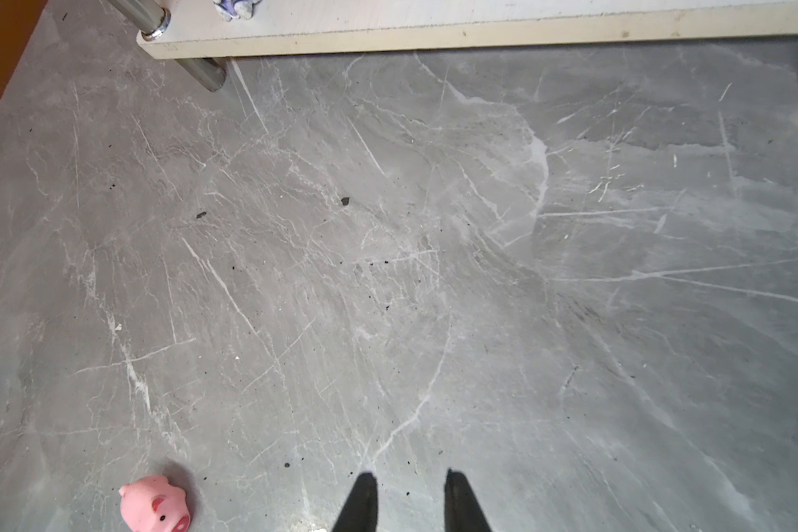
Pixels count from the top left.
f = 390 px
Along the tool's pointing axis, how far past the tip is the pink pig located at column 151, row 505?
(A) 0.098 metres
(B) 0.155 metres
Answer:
(A) 0.098 metres
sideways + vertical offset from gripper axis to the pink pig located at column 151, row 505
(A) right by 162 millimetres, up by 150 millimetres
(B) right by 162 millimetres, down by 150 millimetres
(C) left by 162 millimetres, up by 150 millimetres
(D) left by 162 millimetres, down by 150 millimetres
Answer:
(D) left by 162 millimetres, down by 150 millimetres
